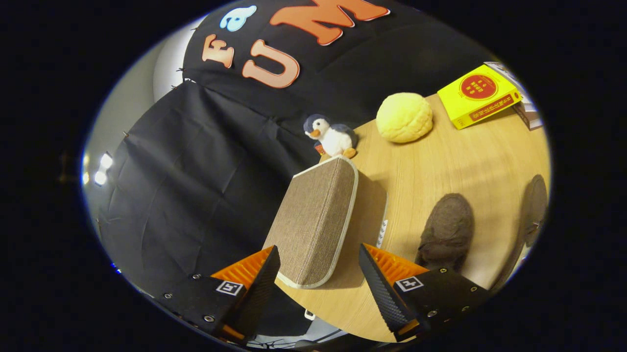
Query: In this picture, how far from the camera is the point at (405, 223) (centimetres)?
Result: The depth is 28.1cm.
Query: Please tell me the depth of the point at (413, 107) as seen from the camera. Give it in centimetres.
Result: Roughly 29.0cm.
Query: Depth comparison between the point at (311, 248) and the point at (207, 209): which is farther?
Result: The point at (207, 209) is more distant.
Query: Quick one: depth of the point at (229, 91) (centimetres)?
Result: Estimated at 79.1cm.
Query: Out of the point at (228, 200) and the point at (346, 277), which is closer in?
Result: The point at (346, 277) is nearer the lens.
Query: In three-dimensional space, how far apart are the point at (413, 107) and the point at (346, 277) (centimetres)?
Result: Around 43.6cm.
Query: dist the point at (207, 209) to the point at (405, 223) (centimetres)?
Result: Roughly 90.3cm.
